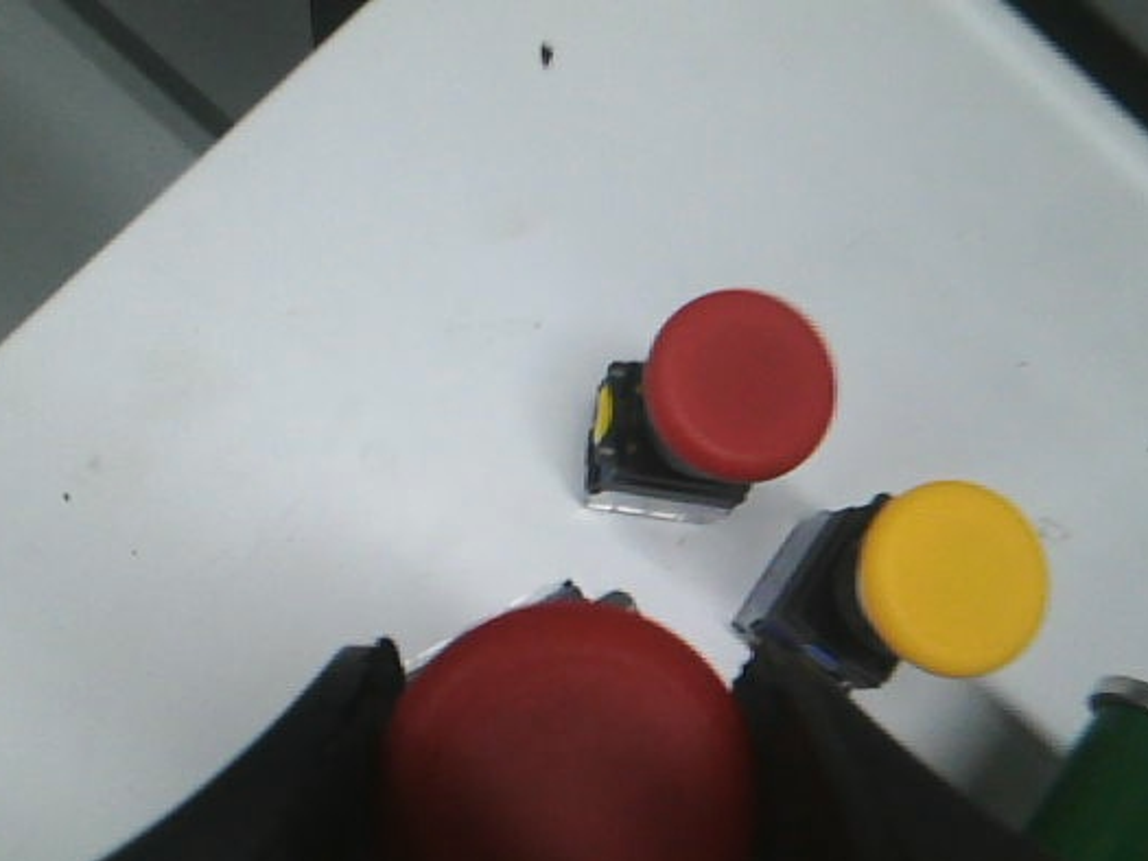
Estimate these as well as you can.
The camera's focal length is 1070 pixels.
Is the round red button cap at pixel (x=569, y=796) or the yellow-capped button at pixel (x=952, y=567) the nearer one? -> The round red button cap
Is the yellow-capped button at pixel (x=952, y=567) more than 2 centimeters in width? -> Yes
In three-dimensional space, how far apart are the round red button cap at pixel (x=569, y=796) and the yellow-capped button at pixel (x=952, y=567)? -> 127 millimeters
